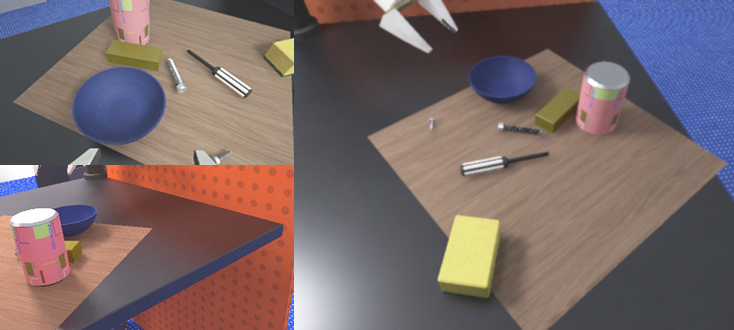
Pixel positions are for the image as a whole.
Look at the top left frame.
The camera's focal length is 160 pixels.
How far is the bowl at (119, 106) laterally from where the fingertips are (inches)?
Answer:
The TCP must translate sideways to align with the bowl at (119, 106), by 2.4 in to the left.
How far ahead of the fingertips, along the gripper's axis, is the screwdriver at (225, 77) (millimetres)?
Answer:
Only counting the approach direction, the screwdriver at (225, 77) is forward of the fingertip plane by 194 mm.
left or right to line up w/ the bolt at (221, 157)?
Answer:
The side of the gripper that the bolt at (221, 157) is on is the right.
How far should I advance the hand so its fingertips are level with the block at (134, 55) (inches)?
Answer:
The block at (134, 55) lies ahead of the gripper tips, along the gripper axis, by 8.6 in.
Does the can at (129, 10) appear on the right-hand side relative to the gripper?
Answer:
No.
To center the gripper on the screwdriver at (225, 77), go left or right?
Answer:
With the gripper as reference, the screwdriver at (225, 77) sits to the right.
